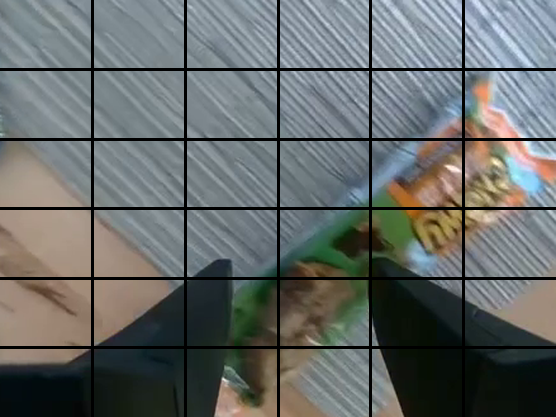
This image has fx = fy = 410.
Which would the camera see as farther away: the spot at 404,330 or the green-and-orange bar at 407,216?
the green-and-orange bar at 407,216
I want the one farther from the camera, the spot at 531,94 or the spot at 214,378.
the spot at 531,94
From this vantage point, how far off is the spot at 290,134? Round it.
13cm
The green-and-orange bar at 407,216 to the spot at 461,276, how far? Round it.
4cm
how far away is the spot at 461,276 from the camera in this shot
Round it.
14cm
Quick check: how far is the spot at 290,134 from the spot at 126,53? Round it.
6cm
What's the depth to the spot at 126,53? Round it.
12cm
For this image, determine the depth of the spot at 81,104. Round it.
12cm
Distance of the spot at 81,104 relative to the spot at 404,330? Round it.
11cm
